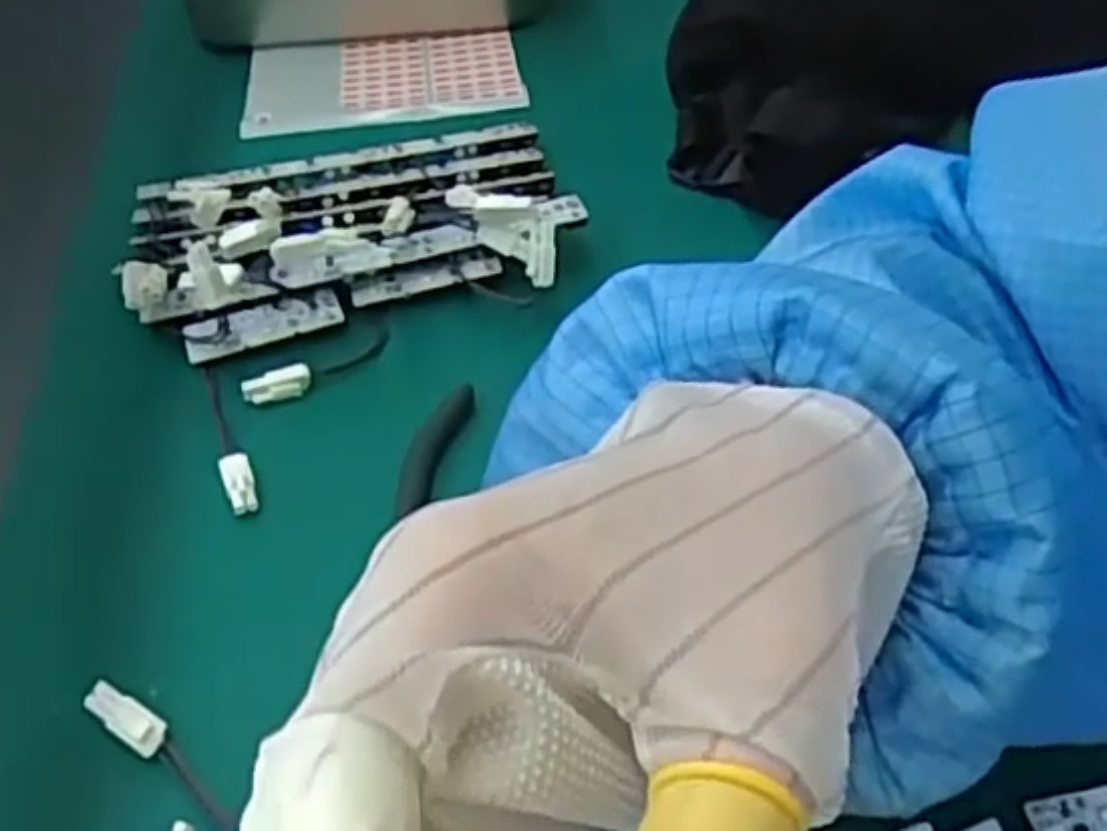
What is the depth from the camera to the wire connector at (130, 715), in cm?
35.7
